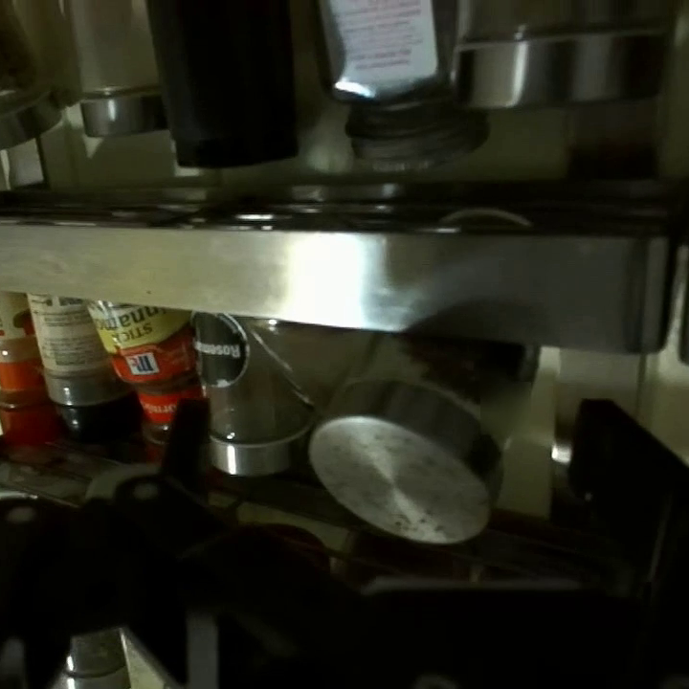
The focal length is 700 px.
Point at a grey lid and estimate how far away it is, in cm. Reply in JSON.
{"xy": [404, 457], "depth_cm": 16.9}
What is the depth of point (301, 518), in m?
0.288
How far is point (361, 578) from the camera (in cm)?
25.5
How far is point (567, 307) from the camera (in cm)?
14.8
